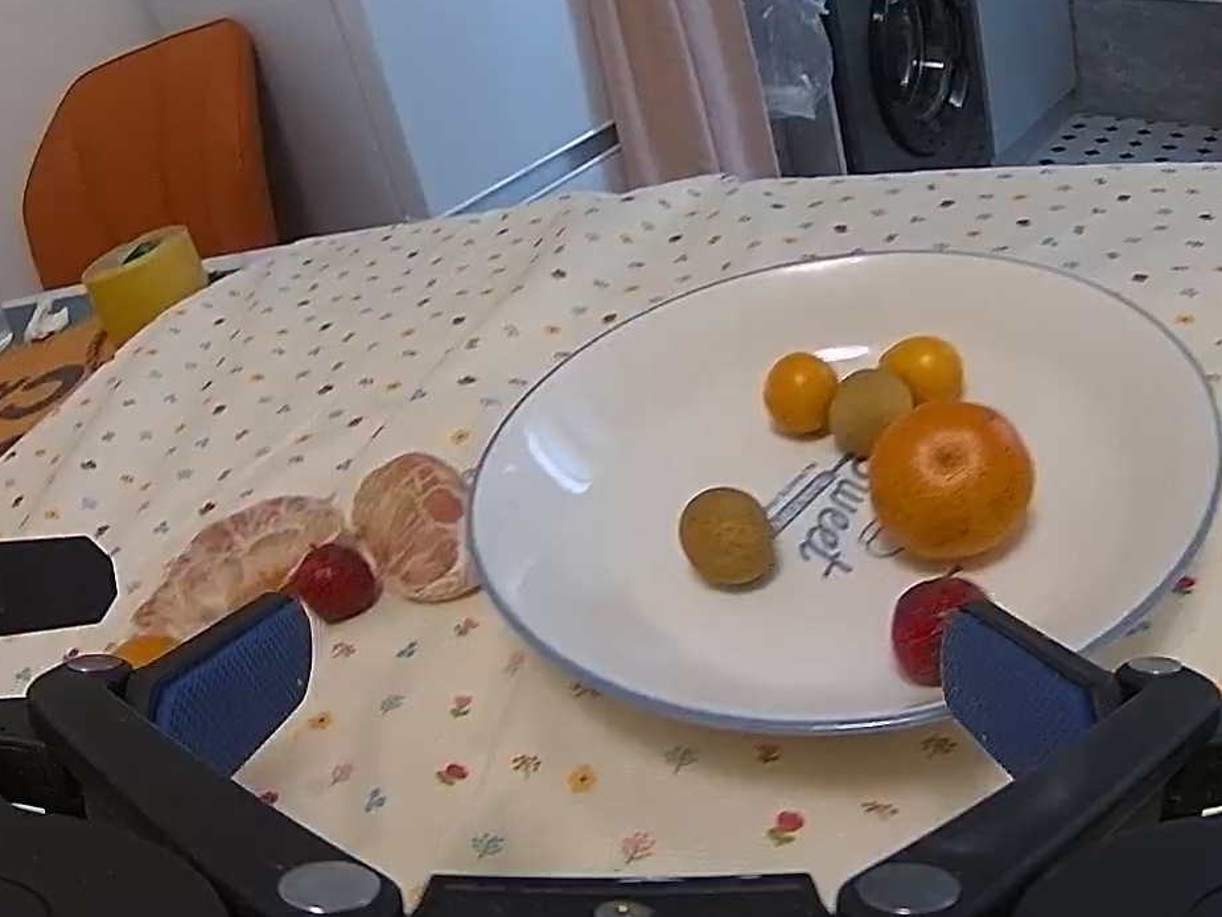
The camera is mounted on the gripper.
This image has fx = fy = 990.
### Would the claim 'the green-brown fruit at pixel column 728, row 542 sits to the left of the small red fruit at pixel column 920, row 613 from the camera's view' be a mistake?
no

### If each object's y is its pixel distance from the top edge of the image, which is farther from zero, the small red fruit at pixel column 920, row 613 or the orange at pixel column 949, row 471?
the small red fruit

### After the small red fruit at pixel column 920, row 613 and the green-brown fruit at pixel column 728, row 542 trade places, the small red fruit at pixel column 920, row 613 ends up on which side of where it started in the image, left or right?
left

